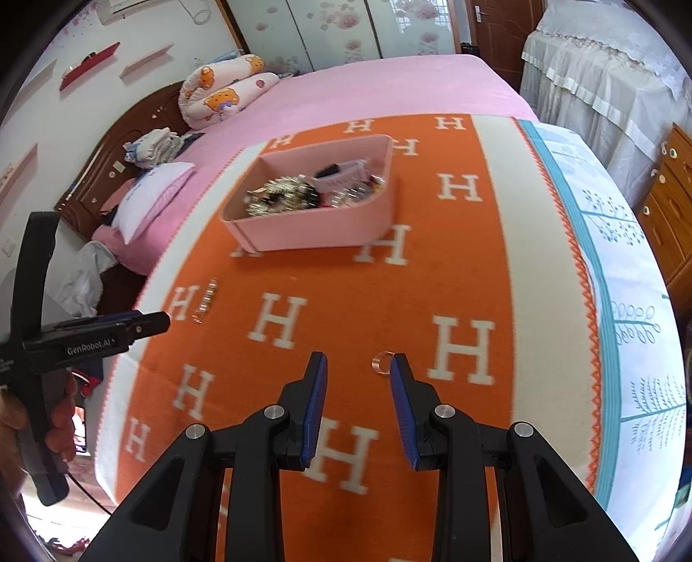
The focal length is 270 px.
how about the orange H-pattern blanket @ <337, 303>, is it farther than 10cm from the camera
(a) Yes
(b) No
(a)
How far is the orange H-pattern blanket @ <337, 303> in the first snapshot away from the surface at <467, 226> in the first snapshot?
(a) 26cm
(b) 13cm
(b)
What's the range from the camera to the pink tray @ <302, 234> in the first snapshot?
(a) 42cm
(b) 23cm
(b)
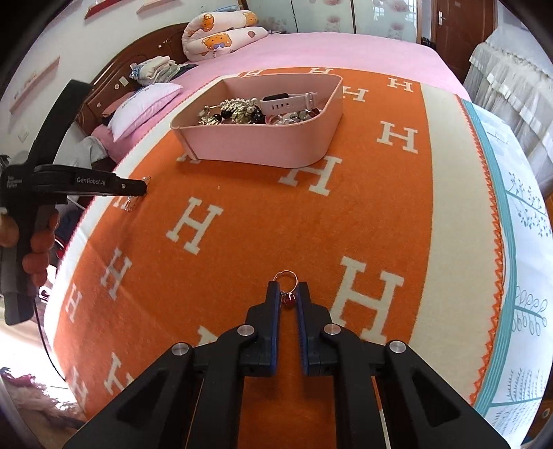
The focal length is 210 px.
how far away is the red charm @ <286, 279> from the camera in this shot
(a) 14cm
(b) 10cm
(a)
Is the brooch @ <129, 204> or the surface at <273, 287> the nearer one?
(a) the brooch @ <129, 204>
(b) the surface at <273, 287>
(b)
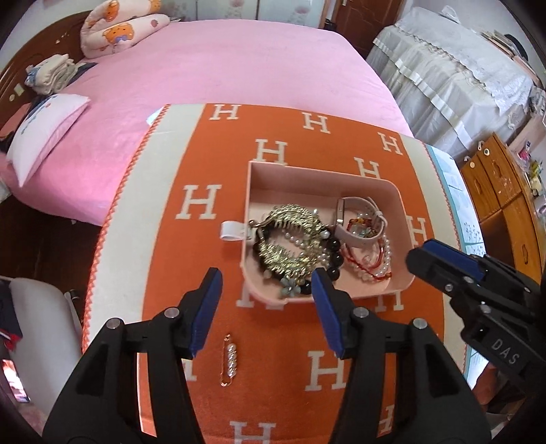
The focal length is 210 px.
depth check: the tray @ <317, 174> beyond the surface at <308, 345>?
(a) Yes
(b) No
(a)
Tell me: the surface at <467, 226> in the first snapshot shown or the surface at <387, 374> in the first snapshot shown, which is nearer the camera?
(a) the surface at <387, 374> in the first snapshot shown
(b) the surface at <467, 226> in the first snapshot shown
(a)
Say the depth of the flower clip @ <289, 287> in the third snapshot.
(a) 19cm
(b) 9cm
(a)
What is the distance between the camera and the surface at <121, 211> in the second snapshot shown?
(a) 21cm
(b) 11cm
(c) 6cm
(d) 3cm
(a)
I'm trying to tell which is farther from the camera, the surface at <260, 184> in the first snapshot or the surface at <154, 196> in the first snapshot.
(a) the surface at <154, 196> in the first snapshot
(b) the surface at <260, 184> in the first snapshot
(a)
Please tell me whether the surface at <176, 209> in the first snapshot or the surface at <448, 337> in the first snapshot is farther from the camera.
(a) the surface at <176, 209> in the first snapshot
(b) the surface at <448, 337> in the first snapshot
(a)
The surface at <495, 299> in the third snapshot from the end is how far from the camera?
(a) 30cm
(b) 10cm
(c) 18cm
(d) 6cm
(c)
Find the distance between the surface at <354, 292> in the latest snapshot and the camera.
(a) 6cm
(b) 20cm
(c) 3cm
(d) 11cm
(b)
